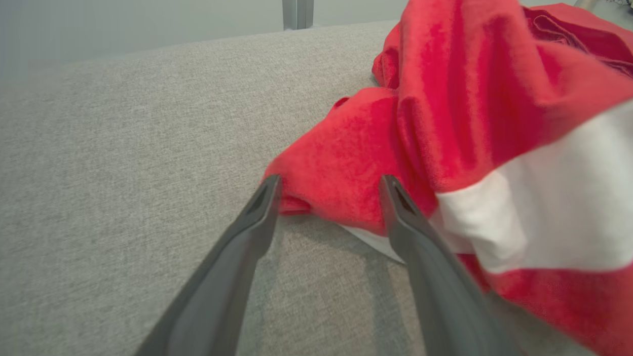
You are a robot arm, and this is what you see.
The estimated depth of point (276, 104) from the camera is 182 mm.
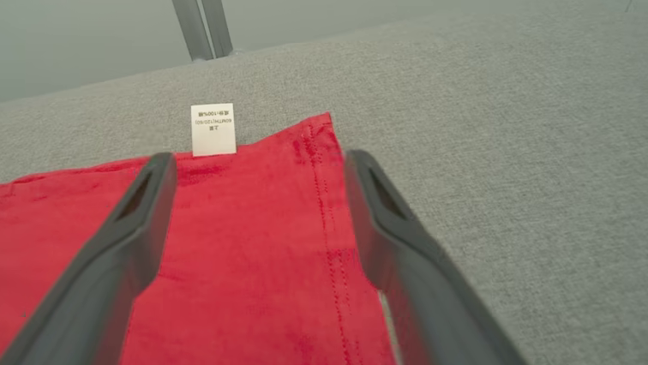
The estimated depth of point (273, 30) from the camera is 679 mm.
